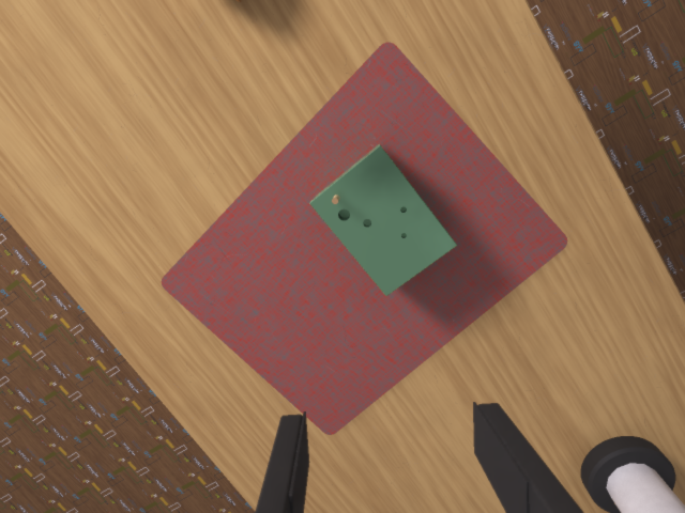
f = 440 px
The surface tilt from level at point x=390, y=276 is 0 degrees.
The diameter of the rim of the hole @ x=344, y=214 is 1 centimetre.
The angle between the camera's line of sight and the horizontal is 74 degrees.
